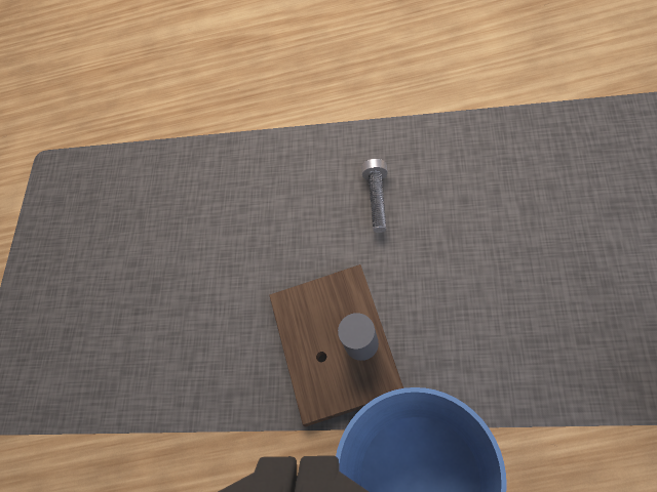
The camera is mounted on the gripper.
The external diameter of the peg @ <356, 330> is 2.7 centimeters.
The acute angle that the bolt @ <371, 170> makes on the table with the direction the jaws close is 89 degrees.
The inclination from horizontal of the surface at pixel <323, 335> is 0 degrees.
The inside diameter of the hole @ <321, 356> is 0.8 centimeters.
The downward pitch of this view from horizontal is 64 degrees.
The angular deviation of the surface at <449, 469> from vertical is 90 degrees.
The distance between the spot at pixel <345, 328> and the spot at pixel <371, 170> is 15.6 centimeters.
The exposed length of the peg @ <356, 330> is 3.7 centimeters.
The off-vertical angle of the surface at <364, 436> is 8 degrees.
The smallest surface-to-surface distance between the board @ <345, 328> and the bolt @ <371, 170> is 3.2 centimeters.
